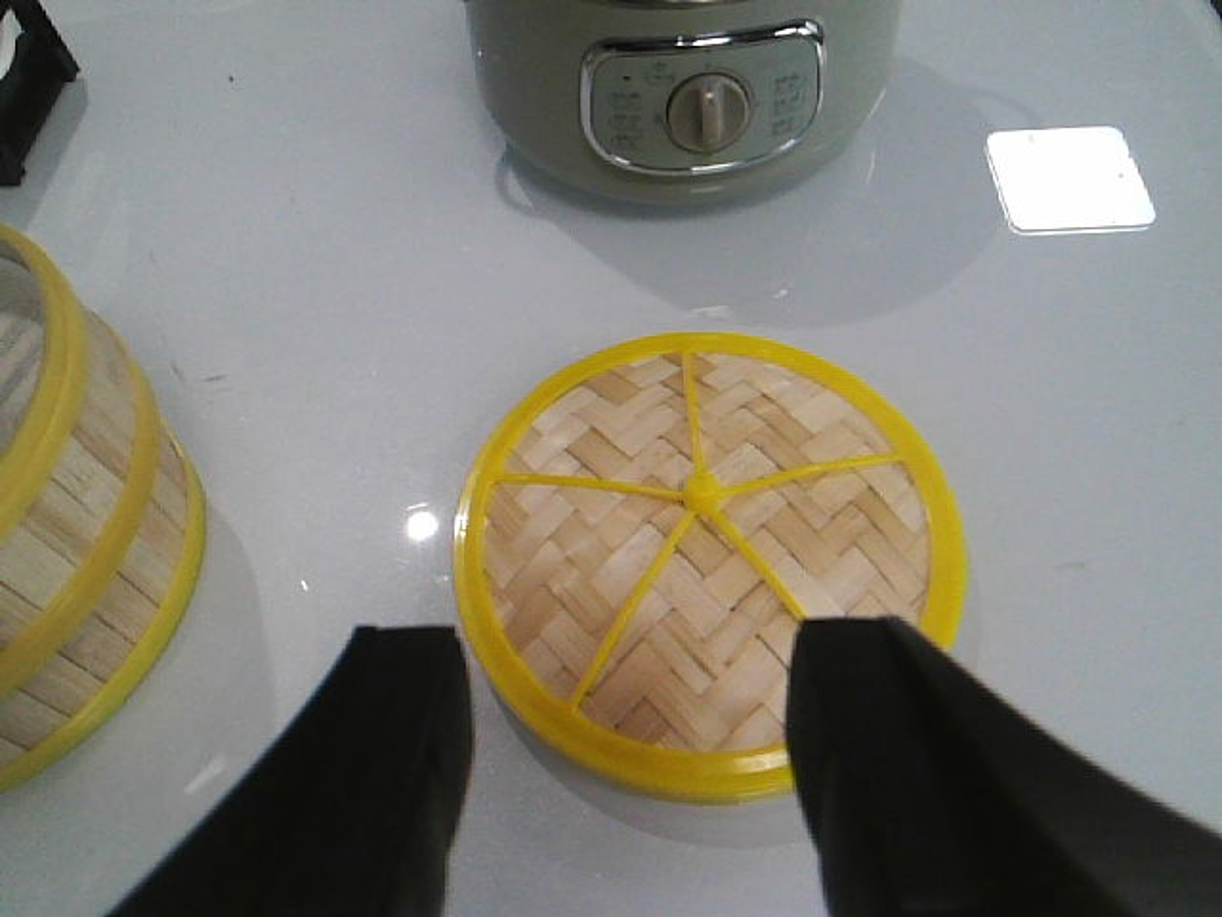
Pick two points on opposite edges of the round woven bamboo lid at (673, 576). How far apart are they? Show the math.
True size ≈ 21.7 cm
Endpoints: (521, 715), (875, 395)
Size in pixels = sqrt((875 - 521)^2 + (715 - 395)^2) = 477 px
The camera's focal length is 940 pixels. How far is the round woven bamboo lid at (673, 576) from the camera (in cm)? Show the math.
Distance from the camera = focal length * true size / size in pixels = 940 * 21.7 / 477 = 42.8 cm
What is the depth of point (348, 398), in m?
0.489
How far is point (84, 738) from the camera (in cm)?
39.0
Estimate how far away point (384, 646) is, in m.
0.098
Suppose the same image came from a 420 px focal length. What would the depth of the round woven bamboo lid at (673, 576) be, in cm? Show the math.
Distance from the camera = focal length * true size / size in pixels = 420 * 21.7 / 477 = 19.1 cm
